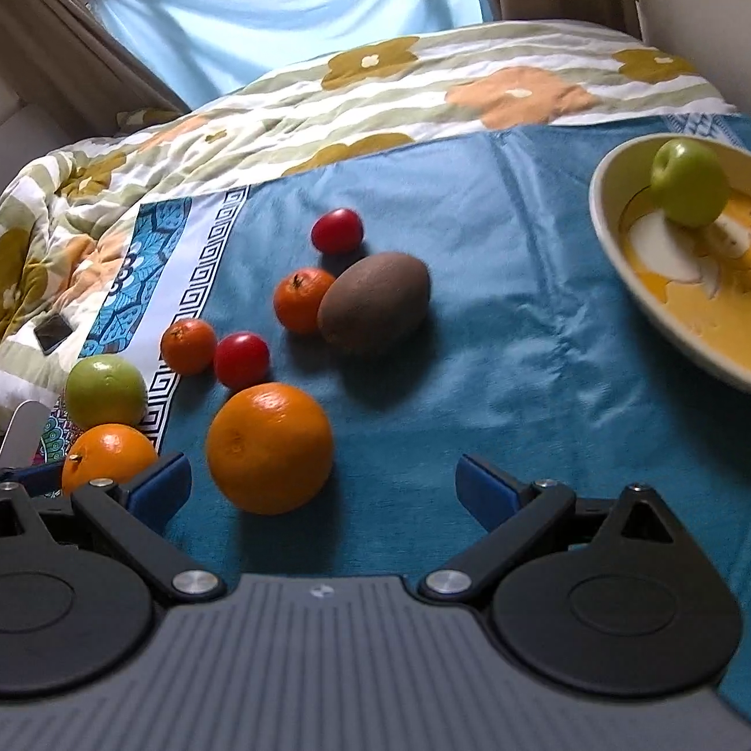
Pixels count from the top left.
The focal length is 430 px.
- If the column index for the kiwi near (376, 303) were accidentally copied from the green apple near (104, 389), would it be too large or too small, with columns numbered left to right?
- too small
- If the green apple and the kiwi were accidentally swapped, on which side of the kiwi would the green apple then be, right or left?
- right
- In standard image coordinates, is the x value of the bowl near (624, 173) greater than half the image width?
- yes
